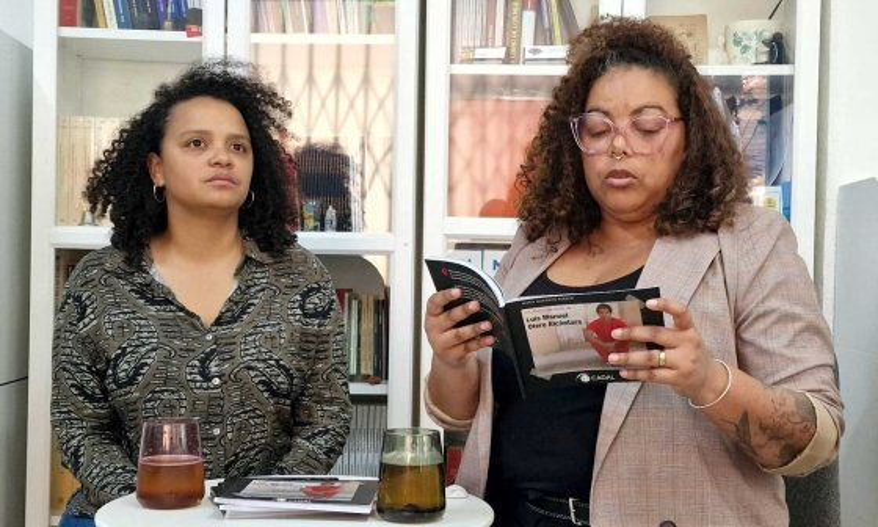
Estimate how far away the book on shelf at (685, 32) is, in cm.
306.2
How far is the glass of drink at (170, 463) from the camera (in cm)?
197.2
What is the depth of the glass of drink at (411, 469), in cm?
191.9
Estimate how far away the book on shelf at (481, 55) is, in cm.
308.9
